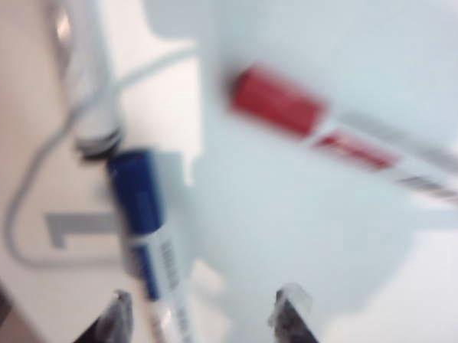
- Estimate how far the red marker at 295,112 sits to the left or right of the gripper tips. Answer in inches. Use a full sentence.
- In the left-right direction, the red marker at 295,112 is displaced from the claw by 1.1 inches right.
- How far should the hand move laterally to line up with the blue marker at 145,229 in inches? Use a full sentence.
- The arm's lateral step to align the jaws with the blue marker at 145,229 is 1.2 inches left.
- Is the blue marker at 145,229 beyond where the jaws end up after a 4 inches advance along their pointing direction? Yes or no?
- no
